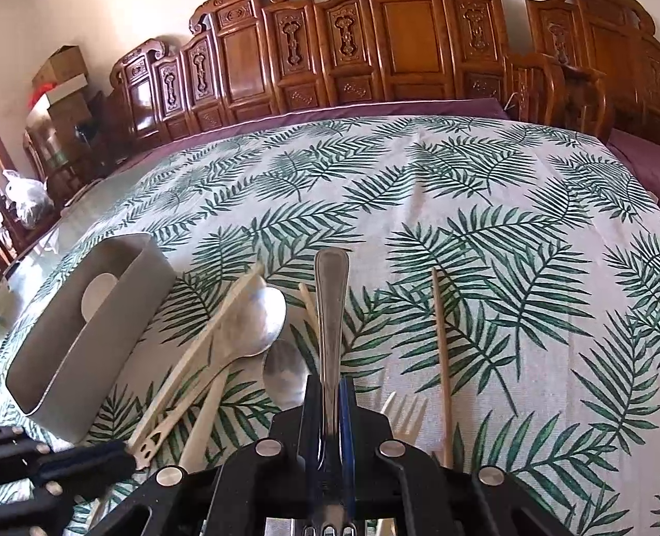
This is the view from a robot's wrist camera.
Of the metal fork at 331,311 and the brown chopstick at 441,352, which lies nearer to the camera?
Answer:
the metal fork
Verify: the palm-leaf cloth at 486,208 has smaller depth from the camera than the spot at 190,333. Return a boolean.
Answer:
false
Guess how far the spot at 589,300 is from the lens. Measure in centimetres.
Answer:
18.1 cm
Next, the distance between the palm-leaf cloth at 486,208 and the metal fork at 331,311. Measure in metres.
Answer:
0.223 m
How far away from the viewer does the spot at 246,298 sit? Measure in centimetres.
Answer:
22.5 cm
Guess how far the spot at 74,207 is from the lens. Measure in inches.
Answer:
28.9 in
